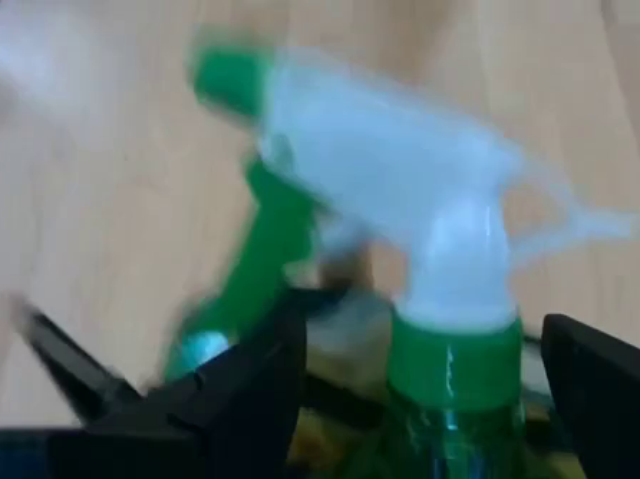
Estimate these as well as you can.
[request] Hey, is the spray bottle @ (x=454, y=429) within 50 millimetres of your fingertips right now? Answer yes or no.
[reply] Yes
